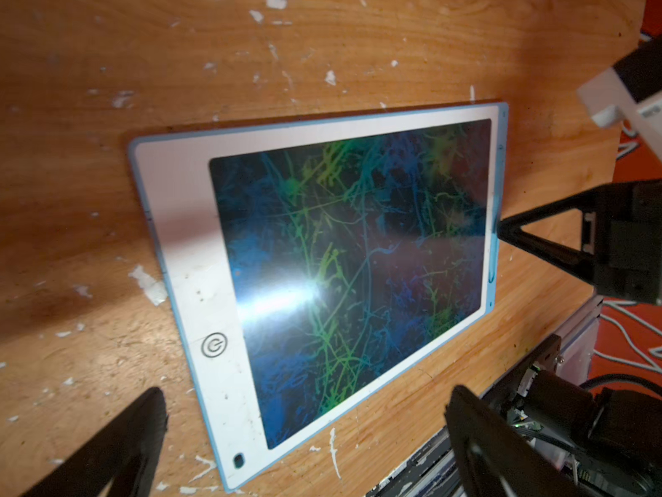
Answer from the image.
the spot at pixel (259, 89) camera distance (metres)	0.133
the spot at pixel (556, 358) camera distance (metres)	0.471
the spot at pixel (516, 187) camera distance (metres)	0.304
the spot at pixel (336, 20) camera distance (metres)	0.150
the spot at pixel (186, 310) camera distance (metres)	0.131
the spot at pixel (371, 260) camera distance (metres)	0.200
